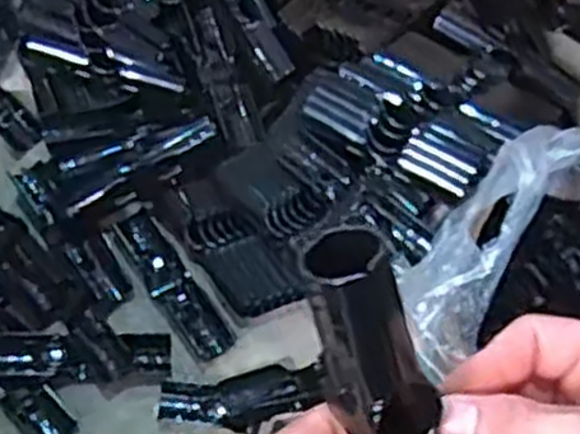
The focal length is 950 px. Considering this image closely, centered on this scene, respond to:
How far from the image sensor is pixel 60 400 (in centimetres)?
67.7

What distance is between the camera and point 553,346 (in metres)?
0.373

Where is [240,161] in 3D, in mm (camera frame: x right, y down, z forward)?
(-38, -41, 706)

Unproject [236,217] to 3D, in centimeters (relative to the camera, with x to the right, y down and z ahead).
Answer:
(-4.1, 0.0, 71.6)

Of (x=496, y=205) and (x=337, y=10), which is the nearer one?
(x=496, y=205)

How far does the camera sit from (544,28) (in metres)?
0.849

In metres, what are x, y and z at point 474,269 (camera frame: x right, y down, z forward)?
(0.116, 0.033, 0.611)

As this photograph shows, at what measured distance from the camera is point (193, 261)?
0.720 metres

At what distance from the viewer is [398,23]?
0.763m

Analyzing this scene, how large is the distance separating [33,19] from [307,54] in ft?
0.750

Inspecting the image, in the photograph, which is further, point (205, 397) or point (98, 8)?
point (98, 8)

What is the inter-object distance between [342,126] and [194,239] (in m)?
0.140

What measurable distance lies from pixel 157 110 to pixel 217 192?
98mm

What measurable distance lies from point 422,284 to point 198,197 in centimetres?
18.6

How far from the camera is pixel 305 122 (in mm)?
704

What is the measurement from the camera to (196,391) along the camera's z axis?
68.9 cm

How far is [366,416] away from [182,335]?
39.5cm

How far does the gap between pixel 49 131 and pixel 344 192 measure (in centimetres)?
23.6

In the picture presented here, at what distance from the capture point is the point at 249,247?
28.09 inches

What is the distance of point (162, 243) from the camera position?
725 mm

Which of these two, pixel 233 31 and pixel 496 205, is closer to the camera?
pixel 496 205
